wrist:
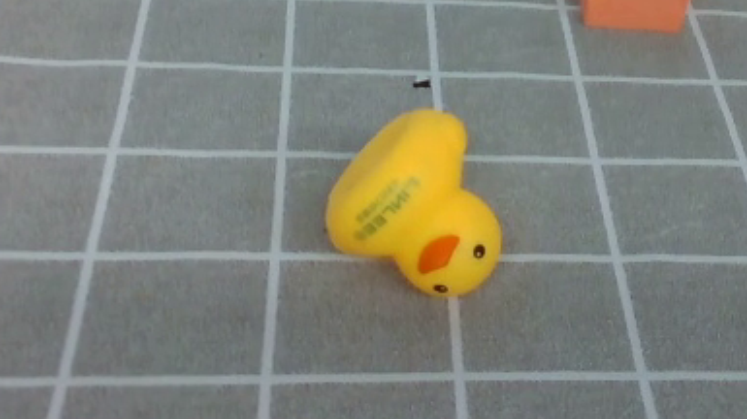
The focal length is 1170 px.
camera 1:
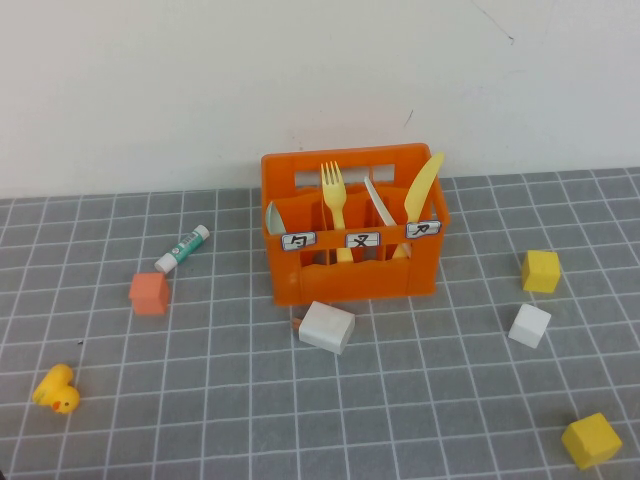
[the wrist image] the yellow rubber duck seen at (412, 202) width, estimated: 47 millimeters.
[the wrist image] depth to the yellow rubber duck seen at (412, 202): 317 millimeters.
